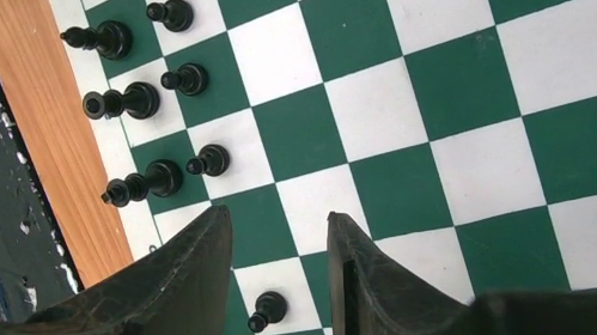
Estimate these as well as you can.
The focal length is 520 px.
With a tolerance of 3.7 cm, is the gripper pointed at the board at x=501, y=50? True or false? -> false
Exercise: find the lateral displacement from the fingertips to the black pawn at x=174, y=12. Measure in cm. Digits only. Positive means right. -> -5.2
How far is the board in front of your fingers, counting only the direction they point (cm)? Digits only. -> 7.9
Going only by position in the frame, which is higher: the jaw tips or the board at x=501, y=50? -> the board at x=501, y=50
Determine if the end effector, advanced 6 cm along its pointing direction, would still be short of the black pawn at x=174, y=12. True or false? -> true
